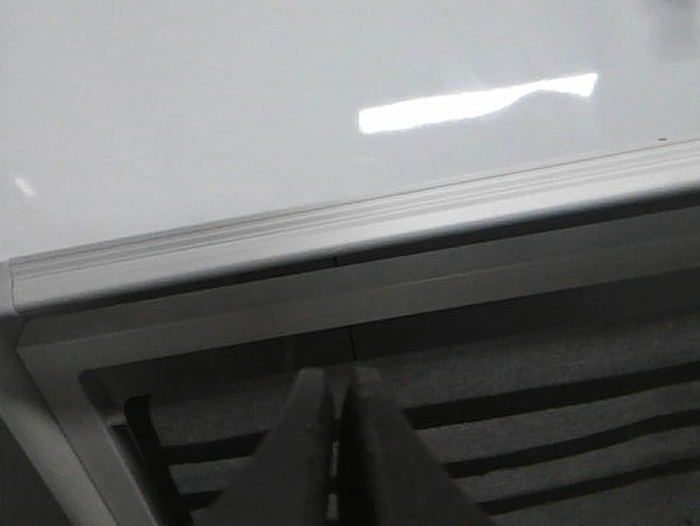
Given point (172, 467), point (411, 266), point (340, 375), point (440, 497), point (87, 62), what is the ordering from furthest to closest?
1. point (172, 467)
2. point (340, 375)
3. point (411, 266)
4. point (87, 62)
5. point (440, 497)

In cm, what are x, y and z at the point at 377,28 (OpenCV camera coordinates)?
(1.0, -8.4, 24.2)

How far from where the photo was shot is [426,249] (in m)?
0.273

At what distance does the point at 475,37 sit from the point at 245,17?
3.25 inches

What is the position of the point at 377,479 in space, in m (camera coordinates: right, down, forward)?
(0.003, 0.025, 0.081)

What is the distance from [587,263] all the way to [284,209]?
0.128 m

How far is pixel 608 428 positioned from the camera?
37.2 centimetres

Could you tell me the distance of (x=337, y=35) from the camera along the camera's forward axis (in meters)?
0.242

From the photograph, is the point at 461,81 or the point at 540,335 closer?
the point at 461,81

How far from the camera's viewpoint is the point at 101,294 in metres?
0.251

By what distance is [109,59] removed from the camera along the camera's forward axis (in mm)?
243

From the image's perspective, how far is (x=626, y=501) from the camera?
41.7 cm

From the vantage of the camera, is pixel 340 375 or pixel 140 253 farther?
pixel 340 375

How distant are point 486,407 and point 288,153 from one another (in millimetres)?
182

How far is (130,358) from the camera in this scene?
30.8cm

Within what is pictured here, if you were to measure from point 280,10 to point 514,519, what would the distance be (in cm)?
31.8

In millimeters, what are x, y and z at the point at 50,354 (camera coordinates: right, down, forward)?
(-130, 40, 302)

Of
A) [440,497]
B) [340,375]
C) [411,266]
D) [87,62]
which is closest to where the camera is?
[440,497]

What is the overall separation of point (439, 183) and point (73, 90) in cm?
13.6

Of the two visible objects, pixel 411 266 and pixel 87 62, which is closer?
pixel 87 62

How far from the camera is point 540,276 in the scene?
290 millimetres

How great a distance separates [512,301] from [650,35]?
0.129 metres

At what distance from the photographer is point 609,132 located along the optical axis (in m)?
0.247
